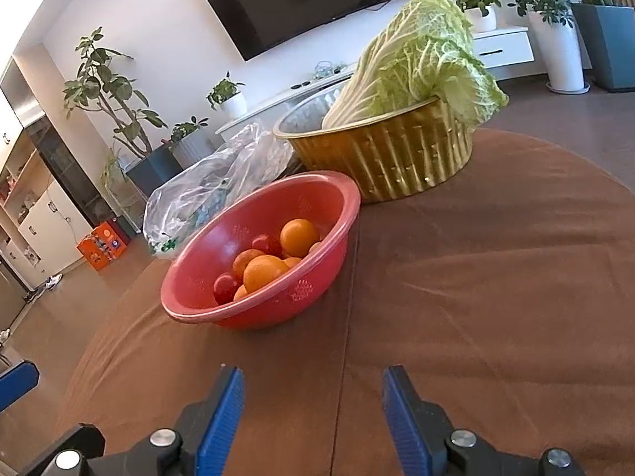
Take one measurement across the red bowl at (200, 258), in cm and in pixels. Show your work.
True size ≈ 16.8 cm
Opposite edges: (174, 320), (360, 196)
Apparent size = √((360 − 174)² + (320 − 196)²) = 224 px
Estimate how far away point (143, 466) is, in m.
0.065
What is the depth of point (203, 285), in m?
0.323
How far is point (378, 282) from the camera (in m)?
0.259
